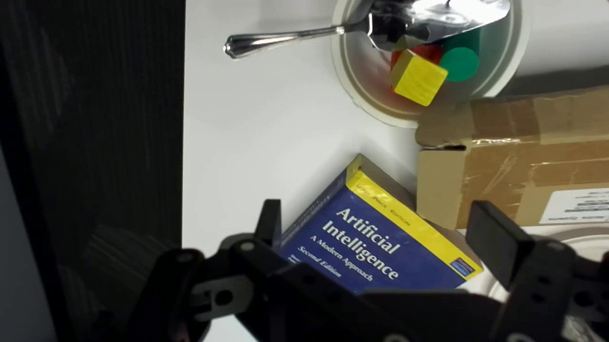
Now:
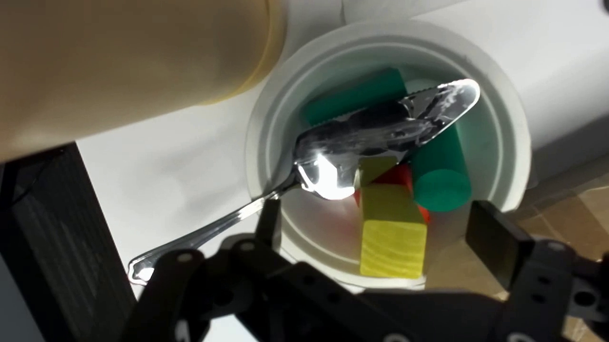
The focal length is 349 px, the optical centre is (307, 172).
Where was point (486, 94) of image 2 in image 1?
[513, 12]
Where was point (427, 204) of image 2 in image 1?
[448, 68]
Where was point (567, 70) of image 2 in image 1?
[563, 26]
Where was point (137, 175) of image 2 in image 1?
out of view
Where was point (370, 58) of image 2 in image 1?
out of view
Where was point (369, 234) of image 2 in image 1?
[412, 66]
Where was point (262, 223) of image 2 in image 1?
on the gripper
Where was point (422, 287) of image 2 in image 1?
[414, 129]
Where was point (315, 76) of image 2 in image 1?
out of view
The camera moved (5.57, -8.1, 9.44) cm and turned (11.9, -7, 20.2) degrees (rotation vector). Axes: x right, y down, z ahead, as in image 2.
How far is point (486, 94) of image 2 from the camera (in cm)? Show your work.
In image 1: (513, 12)
Lens distortion: small
With the camera's turn undone = (513, 12) rotated by (-11.9, 7, -20.2) degrees = (495, 19)
Shift in y = 19 - 94 = -75 px
Pixels from centre = 19 - 172 = -153 px
Depth = (focal length * move down - pixels from centre * move ahead) / shift = (349 * (-8.1) - (-153) * 9.44) / (-75) = (-2826.9 - (-1444.32)) / (-75) = -1382.58 / (-75) = 18.4 cm
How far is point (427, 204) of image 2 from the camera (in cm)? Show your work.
In image 1: (448, 68)
Lens distortion: small
With the camera's turn undone = (448, 68) rotated by (-11.9, 7, -20.2) degrees = (457, 90)
Shift in y = 90 - 204 = -114 px
Pixels from centre = 90 - 172 = -82 px
Depth = (focal length * move down - pixels from centre * move ahead) / shift = (349 * (-8.1) - (-82) * 9.44) / (-114) = (-2826.9 - (-774.08)) / (-114) = -2052.82 / (-114) = 18.0 cm
